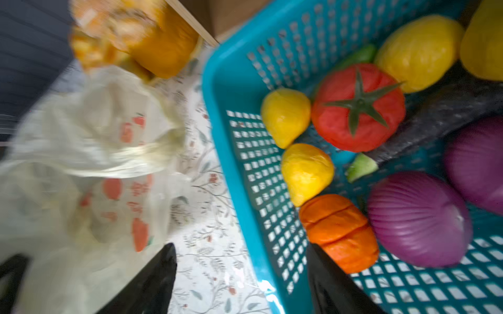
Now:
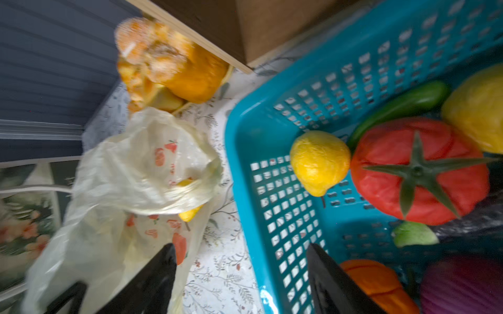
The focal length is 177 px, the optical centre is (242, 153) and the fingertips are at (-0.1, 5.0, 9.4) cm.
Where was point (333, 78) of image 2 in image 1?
[295, 29]
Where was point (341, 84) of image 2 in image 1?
[301, 37]
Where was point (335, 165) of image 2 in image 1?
[300, 112]
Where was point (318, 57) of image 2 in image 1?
[283, 4]
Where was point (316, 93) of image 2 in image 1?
[283, 45]
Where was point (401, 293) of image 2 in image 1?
[354, 208]
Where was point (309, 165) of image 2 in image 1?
[279, 114]
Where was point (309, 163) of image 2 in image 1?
[278, 112]
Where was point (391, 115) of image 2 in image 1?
[339, 69]
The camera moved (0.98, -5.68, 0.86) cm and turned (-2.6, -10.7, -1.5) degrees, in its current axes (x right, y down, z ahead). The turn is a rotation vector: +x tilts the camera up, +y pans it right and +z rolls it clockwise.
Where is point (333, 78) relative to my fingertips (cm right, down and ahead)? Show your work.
Match in image 1: (295, 29)
Lens distortion: small
Corrected for the turn = (295, 29) rotated by (2.6, 10.7, 1.5) degrees = (340, 8)
Disparity in y = 8 − 78 = -70 px
Pixels from centre = 8 − 153 = -145 px
Depth = (focal length × move down − pixels from centre × move ahead) ÷ disparity = (177 × (-5.68) − (-145) × 0.86) ÷ (-70) = (-1005.36 − (-124.7)) ÷ (-70) = -880.66 ÷ (-70) = 12.6 cm
Right of the camera ≈ 6.5 cm
Down from the camera ≈ -5.0 cm
From the fingertips = (right, down, depth) − fingertips = (6.5, -5.0, 12.6) − (-0.1, 5.0, 9.4) = (6.6, -10.0, 3.2) cm
Between the fingers? no
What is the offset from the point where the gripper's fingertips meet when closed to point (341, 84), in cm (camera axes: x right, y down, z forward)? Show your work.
Match in image 1: (301, 37)
Lens distortion: small
Corrected for the turn = (301, 37) rotated by (2.6, 10.7, 1.5) degrees = (347, 16)
Disparity in y = 16 − 84 = -68 px
Pixels from centre = 16 − 153 = -137 px
Depth = (focal length × move down − pixels from centre × move ahead) ÷ disparity = (177 × (-5.68) − (-137) × 0.86) ÷ (-68) = (-1005.36 − (-117.82)) ÷ (-68) = -887.54 ÷ (-68) = 13.1 cm
Right of the camera ≈ 7.3 cm
Down from the camera ≈ -4.8 cm
From the fingertips = (right, down, depth) − fingertips = (7.3, -4.8, 13.1) − (-0.1, 5.0, 9.4) = (7.4, -9.8, 3.7) cm
Between the fingers? no
